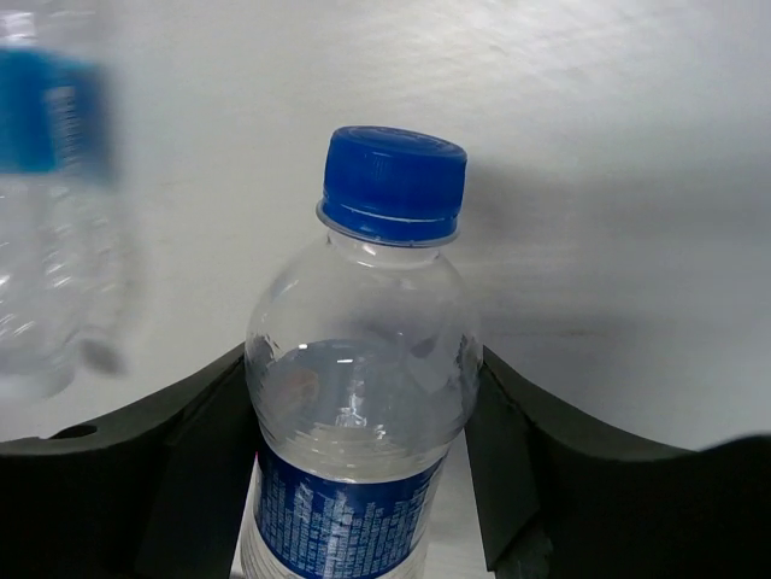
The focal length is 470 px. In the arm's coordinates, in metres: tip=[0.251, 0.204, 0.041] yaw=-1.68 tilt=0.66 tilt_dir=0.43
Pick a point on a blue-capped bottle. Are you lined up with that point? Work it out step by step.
Blue-capped bottle: at (368, 362)
Spot straight below the gripper: (365, 349)
Error right in the image: about 0.018 m
Error up in the image: about 0.017 m (as if seen from straight overhead; perspective puts the point's pixel below the landing spot)
Image right, in the arm's axes = (cos(yaw), sin(yaw)) = (cos(-1.68), sin(-1.68)) = (-0.109, -0.994)
Image up, in the arm's axes = (-sin(yaw), cos(yaw)) = (0.994, -0.109)
Move = error right * image right + error up * image up = 0.018 * (-0.109, -0.994) + 0.017 * (0.994, -0.109) = (0.015, -0.020) m
Goal = tip + move = (0.251, 0.204) + (0.015, -0.020) = (0.266, 0.184) m
Distance to move = sqrt(0.015^2 + (-0.020)^2) = 0.025 m
Lined up (within 0.02 m)? 0.025 >= 0.02, so no
